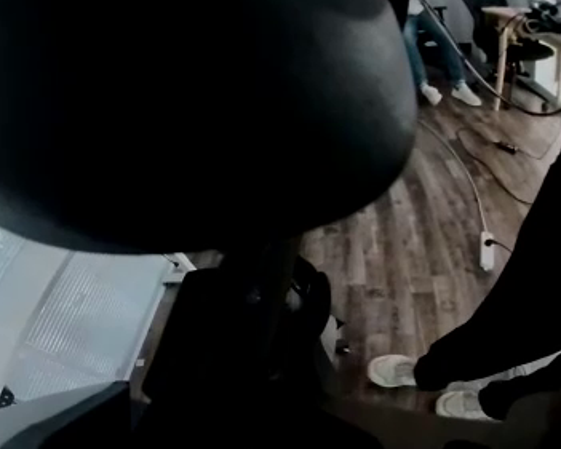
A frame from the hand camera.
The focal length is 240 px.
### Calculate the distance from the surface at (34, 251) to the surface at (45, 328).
Roughly 37.2cm in a straight line.

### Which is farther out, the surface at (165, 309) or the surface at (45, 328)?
The surface at (165, 309) is further.

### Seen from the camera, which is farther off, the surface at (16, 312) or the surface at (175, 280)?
The surface at (175, 280) lies farther out.

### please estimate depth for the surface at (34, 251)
It's about 69.0cm away.

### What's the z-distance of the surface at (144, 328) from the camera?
The depth is 124.3cm.

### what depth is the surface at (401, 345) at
92.9cm or so.

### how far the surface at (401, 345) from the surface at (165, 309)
I get 131.7cm.

